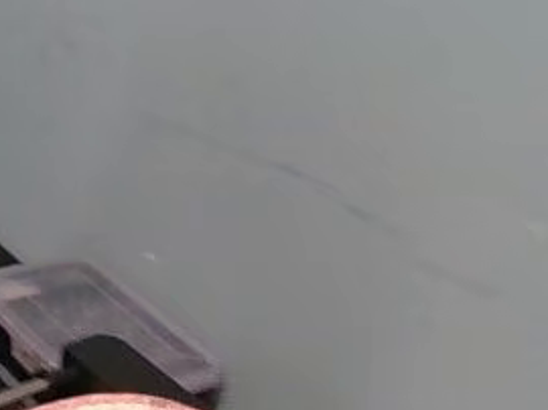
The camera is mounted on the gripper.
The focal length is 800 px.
**Question:** Measure how far point (423, 228) and point (386, 305) are from each other. (Unit: cm)
**Answer:** 4.6 centimetres.

**Question:** Depth of point (112, 291) from the viewer? (Unit: cm)
**Answer:** 53.0 centimetres.

**Question:** What's the distance to point (167, 21) from the camera position? (Unit: cm)
**Answer:** 48.7 centimetres.

**Question:** distance from camera to point (423, 228)? (Unit: cm)
**Answer:** 37.7 centimetres.

**Question:** Tell me how far into the scene point (246, 201) sits, measured from the camera. (Unit: cm)
**Answer:** 45.9 centimetres.

**Question:** what is distance of point (386, 305) to the camera
(Unit: cm)
**Answer:** 39.7 centimetres.

**Question:** Find the real distance, not the image one, between point (167, 21) and point (358, 171). (Unit: cm)
**Answer:** 16.3 centimetres.

